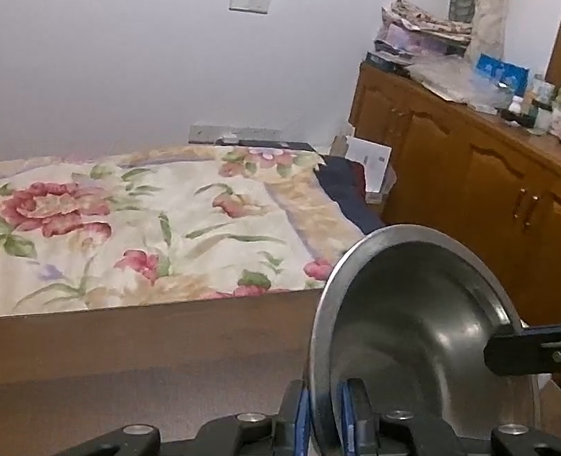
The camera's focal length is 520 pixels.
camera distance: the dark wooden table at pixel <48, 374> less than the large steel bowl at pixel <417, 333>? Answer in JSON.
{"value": false}
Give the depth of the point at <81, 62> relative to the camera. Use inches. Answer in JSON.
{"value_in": 76.1}
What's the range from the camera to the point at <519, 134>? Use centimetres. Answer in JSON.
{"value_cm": 159.3}
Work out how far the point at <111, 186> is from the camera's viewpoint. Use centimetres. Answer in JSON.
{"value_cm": 127.2}
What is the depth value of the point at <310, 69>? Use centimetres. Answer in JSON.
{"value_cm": 231.8}
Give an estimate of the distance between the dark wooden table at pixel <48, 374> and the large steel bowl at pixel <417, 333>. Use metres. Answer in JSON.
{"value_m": 0.278}
